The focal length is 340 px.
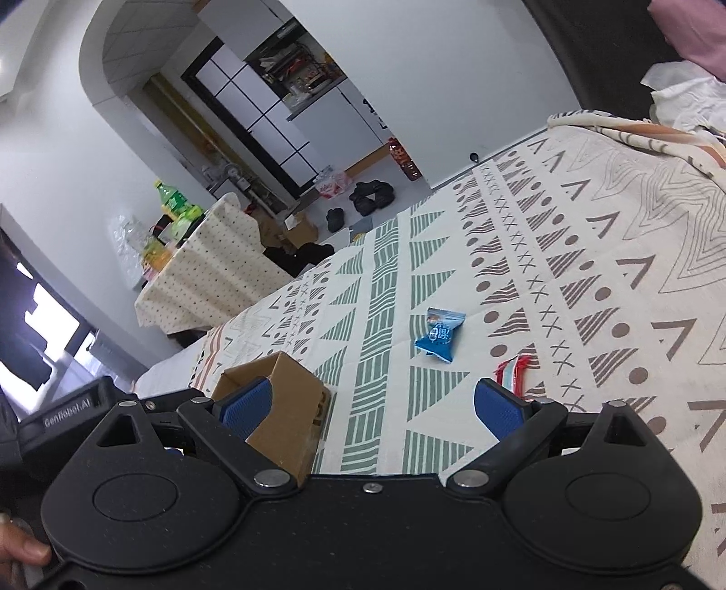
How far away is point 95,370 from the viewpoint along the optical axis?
6.865 ft

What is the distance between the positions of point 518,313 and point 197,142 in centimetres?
355.9

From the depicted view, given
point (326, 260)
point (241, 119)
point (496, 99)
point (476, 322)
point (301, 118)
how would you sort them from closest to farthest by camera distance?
point (476, 322), point (326, 260), point (496, 99), point (301, 118), point (241, 119)

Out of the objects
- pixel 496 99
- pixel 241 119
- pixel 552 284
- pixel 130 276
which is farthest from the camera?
pixel 241 119

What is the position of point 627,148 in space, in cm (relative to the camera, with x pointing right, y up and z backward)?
(33.9, 19.9, -32.0)

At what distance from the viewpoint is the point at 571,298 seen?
0.29 meters

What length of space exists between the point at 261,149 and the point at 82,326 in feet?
8.06

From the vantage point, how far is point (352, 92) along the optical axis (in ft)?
7.41

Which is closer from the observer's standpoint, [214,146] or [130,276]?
[130,276]

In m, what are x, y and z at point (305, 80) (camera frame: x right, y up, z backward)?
(-0.576, 1.896, -2.455)

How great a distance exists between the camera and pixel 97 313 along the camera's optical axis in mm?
1436

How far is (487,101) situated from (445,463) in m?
1.47

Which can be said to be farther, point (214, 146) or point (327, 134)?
point (214, 146)

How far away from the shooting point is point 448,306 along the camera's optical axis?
40.4 centimetres

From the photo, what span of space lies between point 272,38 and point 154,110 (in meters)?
1.49

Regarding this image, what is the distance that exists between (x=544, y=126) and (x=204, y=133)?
10.091ft

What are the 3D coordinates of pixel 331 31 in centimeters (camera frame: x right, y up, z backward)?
(-16.7, 111.0, -107.3)

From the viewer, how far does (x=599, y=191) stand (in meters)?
0.34

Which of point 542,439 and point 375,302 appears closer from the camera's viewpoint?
point 542,439

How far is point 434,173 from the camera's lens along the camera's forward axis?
60.47 inches

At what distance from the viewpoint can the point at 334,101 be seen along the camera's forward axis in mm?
2325

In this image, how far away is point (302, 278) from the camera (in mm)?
768

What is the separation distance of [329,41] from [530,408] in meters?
1.52
